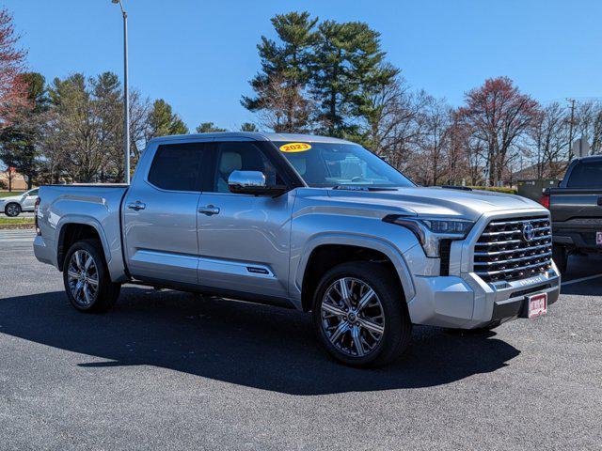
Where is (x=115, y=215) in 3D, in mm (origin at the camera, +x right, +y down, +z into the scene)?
(-1977, -105, 6660)

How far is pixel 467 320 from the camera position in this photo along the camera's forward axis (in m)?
4.48

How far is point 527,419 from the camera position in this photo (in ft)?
12.8

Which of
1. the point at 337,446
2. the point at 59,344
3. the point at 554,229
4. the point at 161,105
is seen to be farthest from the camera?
the point at 161,105

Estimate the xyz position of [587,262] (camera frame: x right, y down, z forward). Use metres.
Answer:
(5.58, 0.72, 12.19)

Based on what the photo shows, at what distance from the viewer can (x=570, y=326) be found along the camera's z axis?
6477 mm

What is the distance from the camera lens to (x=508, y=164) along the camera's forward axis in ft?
235

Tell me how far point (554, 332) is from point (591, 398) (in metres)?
2.01

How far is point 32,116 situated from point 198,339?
48316mm

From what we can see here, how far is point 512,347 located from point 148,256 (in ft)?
11.8

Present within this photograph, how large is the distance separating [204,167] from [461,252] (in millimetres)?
2754

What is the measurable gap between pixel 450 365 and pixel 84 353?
3068mm

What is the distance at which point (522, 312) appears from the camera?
4777 mm

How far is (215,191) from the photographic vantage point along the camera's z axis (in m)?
5.91

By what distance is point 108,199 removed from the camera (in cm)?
680

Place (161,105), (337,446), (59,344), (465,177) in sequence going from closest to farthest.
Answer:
1. (337,446)
2. (59,344)
3. (465,177)
4. (161,105)

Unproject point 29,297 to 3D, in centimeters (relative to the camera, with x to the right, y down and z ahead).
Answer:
(-350, 93, 807)

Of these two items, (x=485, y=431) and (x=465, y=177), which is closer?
(x=485, y=431)

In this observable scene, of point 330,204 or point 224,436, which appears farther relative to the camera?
point 330,204

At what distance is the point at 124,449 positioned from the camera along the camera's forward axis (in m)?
3.42

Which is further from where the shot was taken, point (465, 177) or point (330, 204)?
point (465, 177)

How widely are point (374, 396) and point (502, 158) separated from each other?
225ft

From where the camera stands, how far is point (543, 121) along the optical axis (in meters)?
71.6
